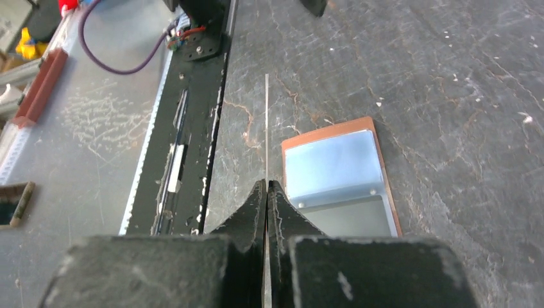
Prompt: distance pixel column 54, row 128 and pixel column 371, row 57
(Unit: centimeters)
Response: 59.8

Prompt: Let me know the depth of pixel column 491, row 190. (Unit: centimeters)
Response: 23.5

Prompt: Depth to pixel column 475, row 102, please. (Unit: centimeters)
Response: 27.1

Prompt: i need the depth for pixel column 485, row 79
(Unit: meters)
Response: 0.276

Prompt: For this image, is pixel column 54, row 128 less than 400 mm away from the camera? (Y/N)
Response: N.

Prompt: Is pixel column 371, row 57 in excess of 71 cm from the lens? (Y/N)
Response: N.

